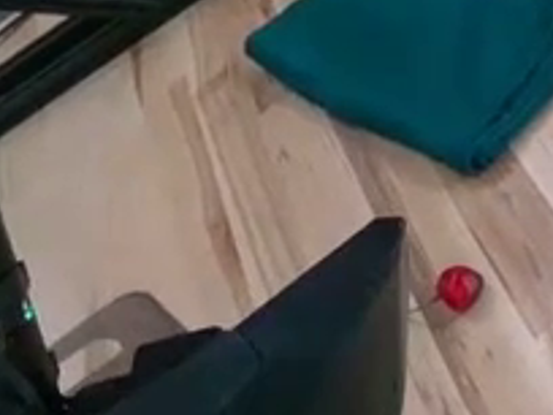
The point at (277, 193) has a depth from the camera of 23.0 inches.
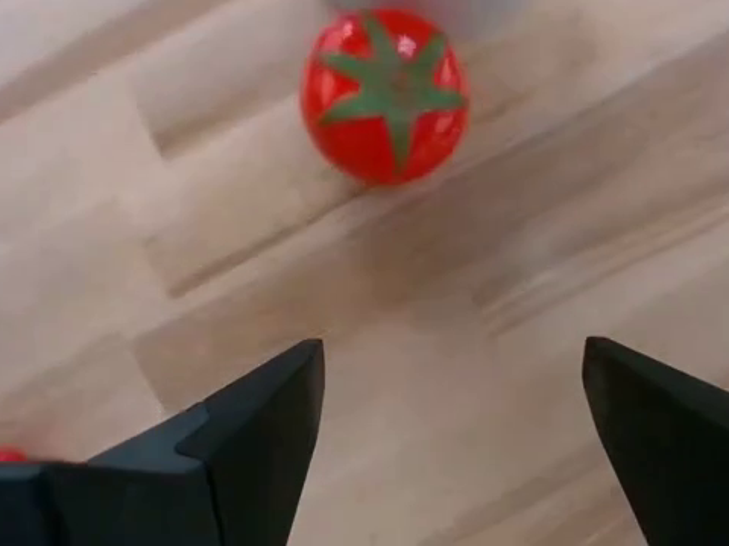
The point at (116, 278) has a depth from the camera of 7.6 inches.
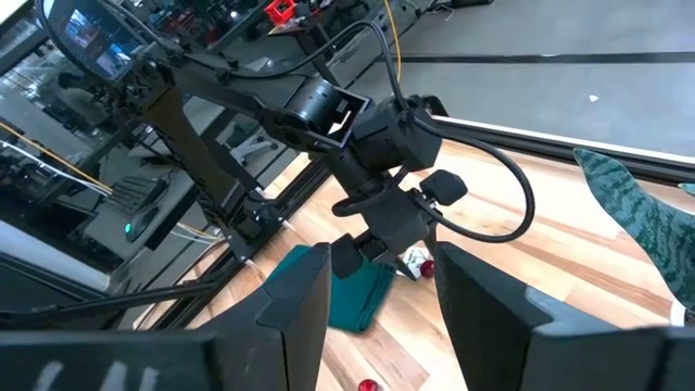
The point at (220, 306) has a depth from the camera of 26.8 inches.
